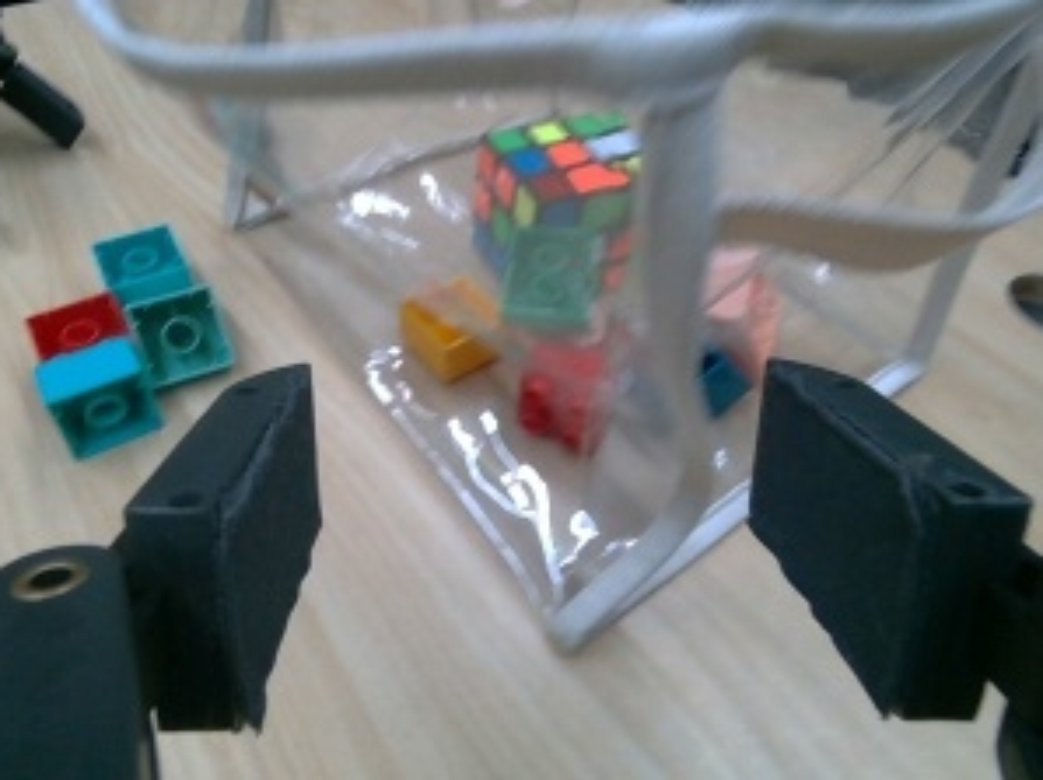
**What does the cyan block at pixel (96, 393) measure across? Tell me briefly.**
Looks like 0.032 m.

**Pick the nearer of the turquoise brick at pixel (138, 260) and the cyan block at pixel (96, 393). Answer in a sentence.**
The cyan block is closer.

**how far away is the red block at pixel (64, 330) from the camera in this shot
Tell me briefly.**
0.276 m or so.

